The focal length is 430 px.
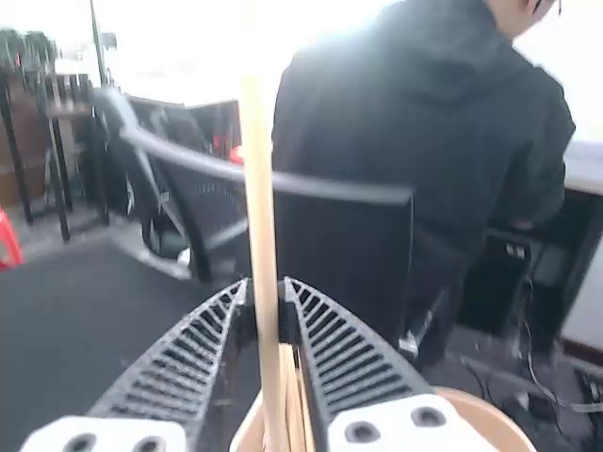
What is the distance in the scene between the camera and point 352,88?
1.990ft

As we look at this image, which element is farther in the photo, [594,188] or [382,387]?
[594,188]

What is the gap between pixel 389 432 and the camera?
0.074 meters

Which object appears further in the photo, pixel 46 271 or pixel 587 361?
pixel 587 361

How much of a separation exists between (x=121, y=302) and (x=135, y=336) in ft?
0.223

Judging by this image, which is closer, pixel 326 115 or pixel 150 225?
pixel 326 115

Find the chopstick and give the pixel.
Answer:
[256,188]

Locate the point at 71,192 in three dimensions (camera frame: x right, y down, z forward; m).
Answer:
(-1.069, -0.130, 2.043)

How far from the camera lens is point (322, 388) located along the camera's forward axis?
89mm

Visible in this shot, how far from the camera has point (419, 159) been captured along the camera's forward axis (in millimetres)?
621

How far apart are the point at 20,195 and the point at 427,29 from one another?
199.3 centimetres

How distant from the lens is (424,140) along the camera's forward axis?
0.611m

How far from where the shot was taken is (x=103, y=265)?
0.609 metres

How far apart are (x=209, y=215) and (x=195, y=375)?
2.039 feet

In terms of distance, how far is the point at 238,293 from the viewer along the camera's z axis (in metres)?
0.123

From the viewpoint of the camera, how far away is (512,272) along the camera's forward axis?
1.872 metres

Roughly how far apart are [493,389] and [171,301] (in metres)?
1.554

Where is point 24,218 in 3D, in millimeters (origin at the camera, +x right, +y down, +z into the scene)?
(-1223, -5, 1932)
